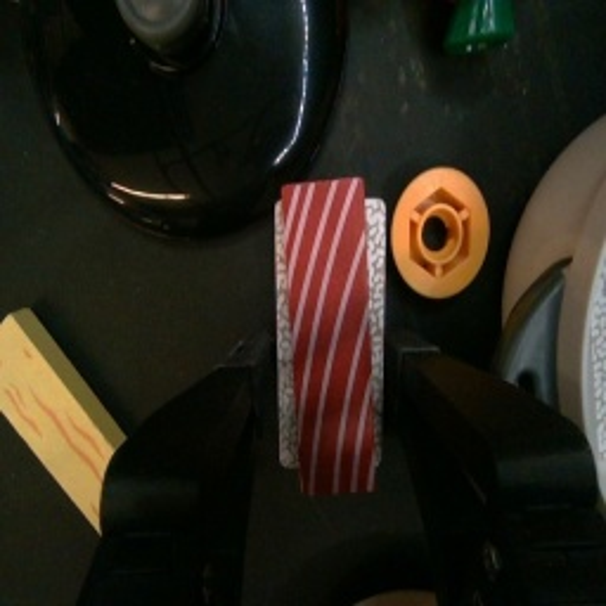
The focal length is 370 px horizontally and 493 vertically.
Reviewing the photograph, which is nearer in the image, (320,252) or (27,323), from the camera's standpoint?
(320,252)

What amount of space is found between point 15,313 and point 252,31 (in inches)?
4.67

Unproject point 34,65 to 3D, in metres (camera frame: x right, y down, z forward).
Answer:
(-0.096, -0.064, 0.131)

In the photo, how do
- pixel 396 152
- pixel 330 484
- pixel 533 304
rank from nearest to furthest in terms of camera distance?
pixel 533 304 → pixel 330 484 → pixel 396 152

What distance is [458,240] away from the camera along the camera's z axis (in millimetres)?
130

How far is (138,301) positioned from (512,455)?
133mm

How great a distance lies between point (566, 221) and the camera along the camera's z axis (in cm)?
9.9

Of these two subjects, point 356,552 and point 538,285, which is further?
point 356,552

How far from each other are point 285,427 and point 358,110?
0.292 ft

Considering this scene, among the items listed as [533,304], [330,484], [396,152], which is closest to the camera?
[533,304]

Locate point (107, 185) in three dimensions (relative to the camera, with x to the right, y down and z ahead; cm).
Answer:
(-7.1, -3.2, 13.5)

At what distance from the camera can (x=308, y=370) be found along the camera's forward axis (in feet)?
0.37

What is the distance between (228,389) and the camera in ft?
0.33

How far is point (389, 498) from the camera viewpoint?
0.505ft

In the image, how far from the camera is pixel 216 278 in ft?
0.48

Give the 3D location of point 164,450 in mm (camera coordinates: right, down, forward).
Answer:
(-28, 23, 76)

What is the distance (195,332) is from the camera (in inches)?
5.83

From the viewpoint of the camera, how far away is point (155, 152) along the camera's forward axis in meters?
0.13

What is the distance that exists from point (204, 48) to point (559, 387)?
0.425 ft

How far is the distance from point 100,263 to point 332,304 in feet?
0.32

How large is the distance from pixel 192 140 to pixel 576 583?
0.14 m

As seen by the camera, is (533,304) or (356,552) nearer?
(533,304)

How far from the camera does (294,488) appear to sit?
155 millimetres
